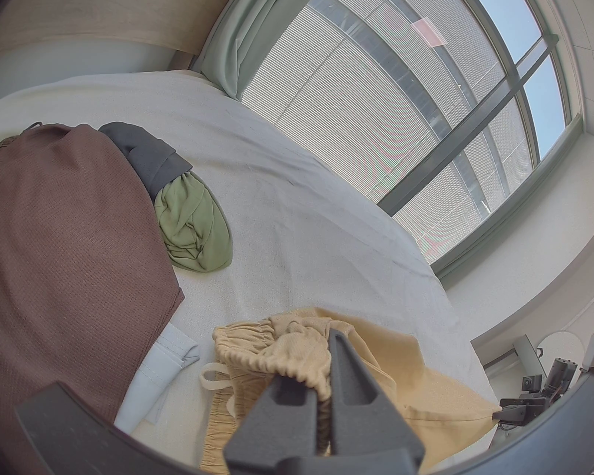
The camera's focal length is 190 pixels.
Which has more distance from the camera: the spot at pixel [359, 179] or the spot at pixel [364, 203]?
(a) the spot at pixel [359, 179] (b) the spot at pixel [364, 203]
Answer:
(a)
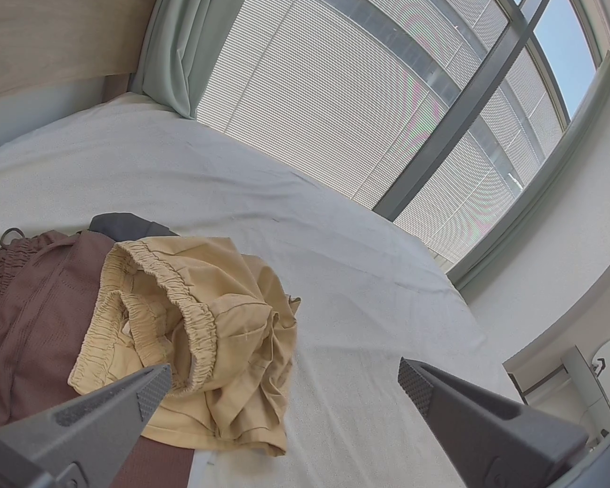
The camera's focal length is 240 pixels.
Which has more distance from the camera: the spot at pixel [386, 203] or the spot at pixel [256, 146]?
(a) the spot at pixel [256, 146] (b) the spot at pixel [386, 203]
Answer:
(b)
